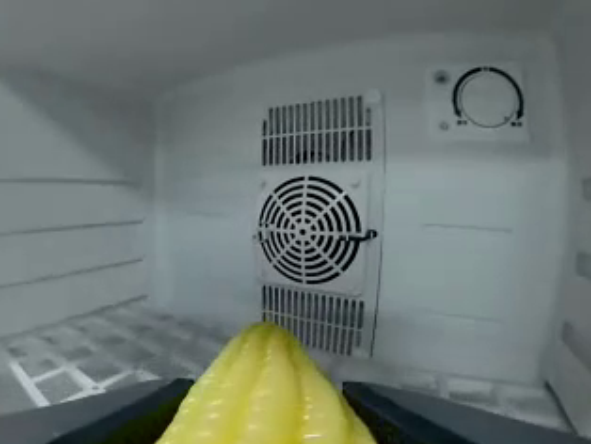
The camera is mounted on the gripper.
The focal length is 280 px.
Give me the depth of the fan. 19.8 centimetres.
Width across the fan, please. 7.9 centimetres.
